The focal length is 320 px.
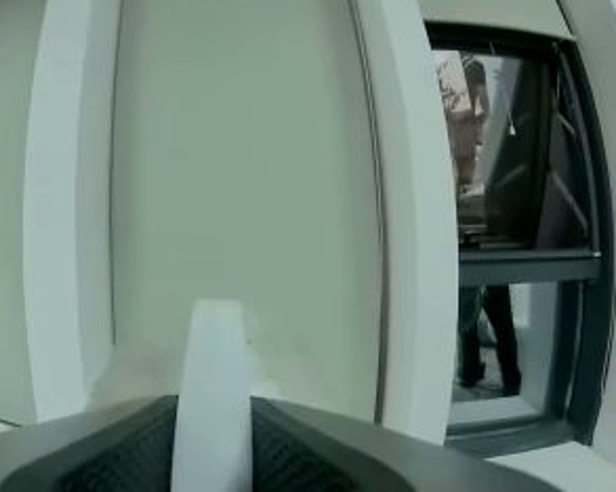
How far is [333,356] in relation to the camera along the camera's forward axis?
860 mm

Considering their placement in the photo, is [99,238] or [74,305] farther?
[99,238]

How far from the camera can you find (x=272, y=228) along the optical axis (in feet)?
2.852

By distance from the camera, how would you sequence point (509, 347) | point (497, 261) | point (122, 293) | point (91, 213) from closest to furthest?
point (91, 213), point (122, 293), point (497, 261), point (509, 347)

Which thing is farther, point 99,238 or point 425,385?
point 99,238

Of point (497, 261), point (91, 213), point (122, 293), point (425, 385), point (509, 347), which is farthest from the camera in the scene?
point (509, 347)

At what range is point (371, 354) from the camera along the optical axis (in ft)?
2.834

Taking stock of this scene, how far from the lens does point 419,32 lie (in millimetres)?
699

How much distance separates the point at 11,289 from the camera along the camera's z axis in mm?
814

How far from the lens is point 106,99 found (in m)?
0.832

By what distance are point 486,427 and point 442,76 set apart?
1281mm

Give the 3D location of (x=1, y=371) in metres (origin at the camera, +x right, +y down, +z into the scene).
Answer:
(-1.147, 0.500, 0.801)

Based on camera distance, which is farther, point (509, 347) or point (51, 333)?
point (509, 347)

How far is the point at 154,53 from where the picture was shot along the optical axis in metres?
0.880

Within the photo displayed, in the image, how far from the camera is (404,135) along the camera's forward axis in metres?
0.705

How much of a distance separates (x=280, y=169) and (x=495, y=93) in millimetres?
898

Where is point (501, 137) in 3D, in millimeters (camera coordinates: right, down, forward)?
(753, -403, 1166)

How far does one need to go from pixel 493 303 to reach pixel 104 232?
131.4cm

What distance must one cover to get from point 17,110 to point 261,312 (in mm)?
1200

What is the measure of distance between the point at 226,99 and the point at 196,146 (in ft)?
0.550

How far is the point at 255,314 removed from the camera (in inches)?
33.86

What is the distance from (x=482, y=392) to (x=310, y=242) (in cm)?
89.2

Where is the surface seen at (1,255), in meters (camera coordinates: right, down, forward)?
(-1.109, 0.031, 0.816)
